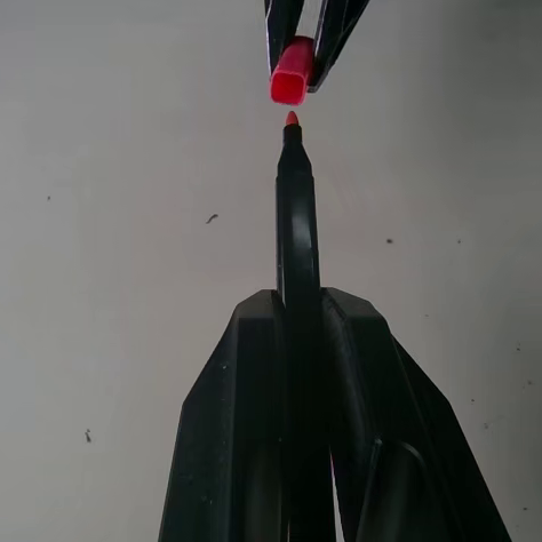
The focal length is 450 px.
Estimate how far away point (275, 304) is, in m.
0.084
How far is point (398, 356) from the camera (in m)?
0.070
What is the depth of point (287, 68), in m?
0.120
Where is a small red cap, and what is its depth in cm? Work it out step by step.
Pixel: (289, 81)
Endpoints: (284, 104), (299, 37)
Apparent span = sqrt((299 - 284)**2 + (104 - 37)**2) = 69 px
Real span ~ 1.9 cm
Distance from the camera = focal length * real span / apparent span = 450 * 1.9 / 69 = 12.4 cm
